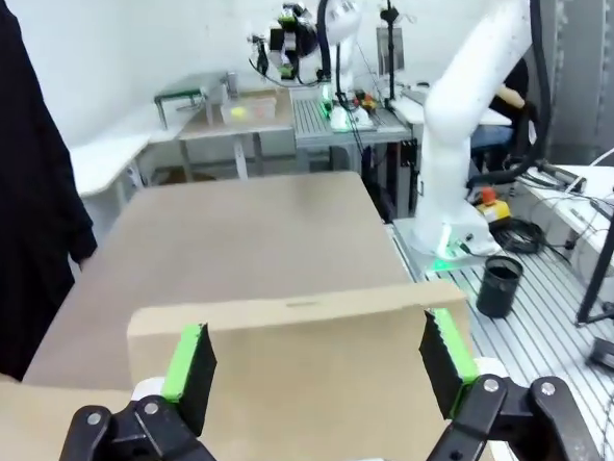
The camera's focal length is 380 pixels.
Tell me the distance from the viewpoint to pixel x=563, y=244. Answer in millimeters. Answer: 826
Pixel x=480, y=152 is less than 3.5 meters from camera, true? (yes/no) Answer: yes
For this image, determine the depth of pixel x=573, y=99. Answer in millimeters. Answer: 2731
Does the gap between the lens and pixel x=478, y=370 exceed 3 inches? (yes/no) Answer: yes
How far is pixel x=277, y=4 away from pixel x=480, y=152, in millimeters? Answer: 2007
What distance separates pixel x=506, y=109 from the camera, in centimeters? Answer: 210
